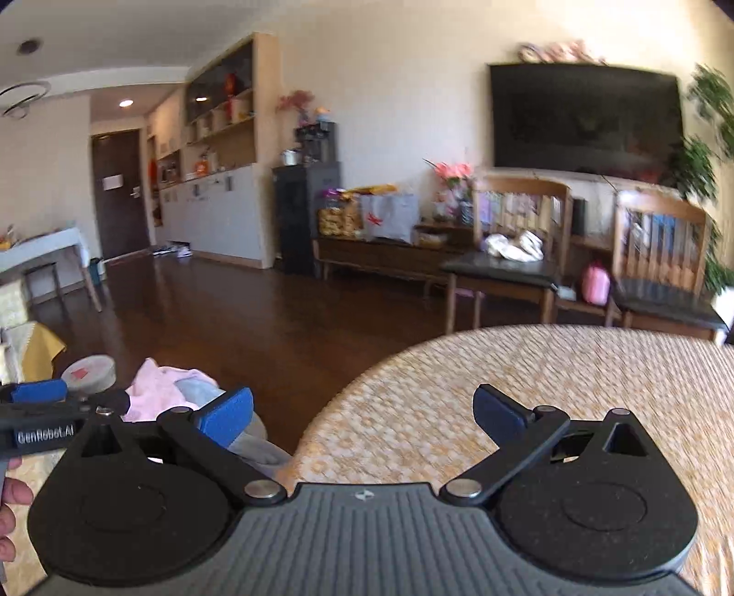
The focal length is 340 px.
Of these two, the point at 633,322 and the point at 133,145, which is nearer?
the point at 633,322

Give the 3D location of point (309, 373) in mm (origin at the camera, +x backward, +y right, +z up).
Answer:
(-1457, -236, -289)

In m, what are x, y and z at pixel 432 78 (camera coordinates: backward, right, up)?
(-1.835, 0.445, 1.476)

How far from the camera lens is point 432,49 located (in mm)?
1747

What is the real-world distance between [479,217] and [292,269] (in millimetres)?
1765

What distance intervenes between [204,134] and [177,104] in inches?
35.59

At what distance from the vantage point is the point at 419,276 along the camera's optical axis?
203.3 centimetres

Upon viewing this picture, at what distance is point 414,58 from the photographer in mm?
1841

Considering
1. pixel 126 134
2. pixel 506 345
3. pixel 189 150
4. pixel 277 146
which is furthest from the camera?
pixel 126 134

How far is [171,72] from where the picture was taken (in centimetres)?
301.8

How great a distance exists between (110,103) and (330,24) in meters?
3.258

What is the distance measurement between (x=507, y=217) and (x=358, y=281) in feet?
3.971

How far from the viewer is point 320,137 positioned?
2468 mm

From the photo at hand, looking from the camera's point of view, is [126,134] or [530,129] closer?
[530,129]

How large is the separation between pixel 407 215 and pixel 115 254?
4.896 meters

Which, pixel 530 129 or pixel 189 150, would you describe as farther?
pixel 189 150

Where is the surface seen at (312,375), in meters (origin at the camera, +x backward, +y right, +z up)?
(-1.436, -0.218, -0.294)

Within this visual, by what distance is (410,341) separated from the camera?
5.476 feet

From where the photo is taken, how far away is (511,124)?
1640 mm

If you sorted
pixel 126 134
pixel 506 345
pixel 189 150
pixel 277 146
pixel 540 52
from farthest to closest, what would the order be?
pixel 126 134, pixel 189 150, pixel 277 146, pixel 540 52, pixel 506 345

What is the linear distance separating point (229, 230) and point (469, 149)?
2.458 meters

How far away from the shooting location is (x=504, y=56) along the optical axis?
4.925 feet

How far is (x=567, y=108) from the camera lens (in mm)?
1394
